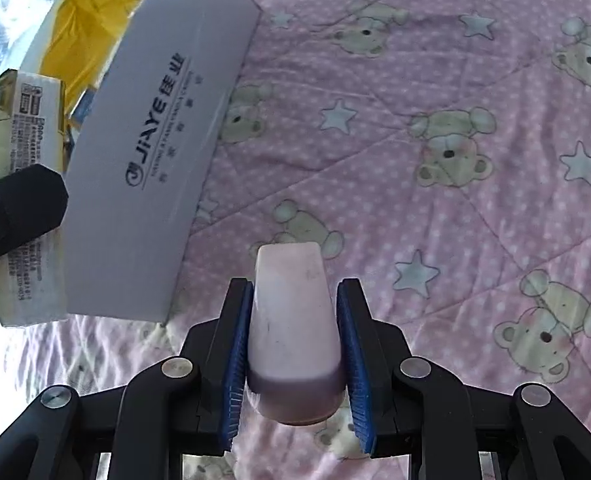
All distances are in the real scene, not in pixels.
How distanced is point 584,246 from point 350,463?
0.19 m

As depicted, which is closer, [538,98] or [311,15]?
[538,98]

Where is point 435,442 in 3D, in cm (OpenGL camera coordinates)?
(2.4, -3.7, -6.2)

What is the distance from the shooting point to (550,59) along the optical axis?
8.51 inches

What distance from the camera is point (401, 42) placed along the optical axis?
0.27m

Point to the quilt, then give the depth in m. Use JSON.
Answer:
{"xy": [524, 79], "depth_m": 0.224}

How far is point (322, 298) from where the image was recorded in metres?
0.11

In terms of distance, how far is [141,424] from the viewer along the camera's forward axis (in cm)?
6.5

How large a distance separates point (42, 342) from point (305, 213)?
14.26 inches

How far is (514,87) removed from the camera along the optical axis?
8.95 inches

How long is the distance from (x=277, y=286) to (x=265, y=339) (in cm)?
1.8

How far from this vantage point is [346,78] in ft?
0.95

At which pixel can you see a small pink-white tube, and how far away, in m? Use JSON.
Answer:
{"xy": [292, 322], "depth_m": 0.104}

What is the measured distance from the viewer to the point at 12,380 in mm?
433

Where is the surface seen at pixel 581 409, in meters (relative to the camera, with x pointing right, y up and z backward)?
(0.162, -0.104, -0.174)

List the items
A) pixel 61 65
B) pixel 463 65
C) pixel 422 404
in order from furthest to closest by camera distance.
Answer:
pixel 61 65, pixel 463 65, pixel 422 404

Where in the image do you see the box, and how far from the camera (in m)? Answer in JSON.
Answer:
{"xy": [164, 144], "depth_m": 0.285}

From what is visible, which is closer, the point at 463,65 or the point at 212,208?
the point at 463,65

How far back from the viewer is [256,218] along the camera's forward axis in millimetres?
301

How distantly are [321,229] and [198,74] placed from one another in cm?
15.8
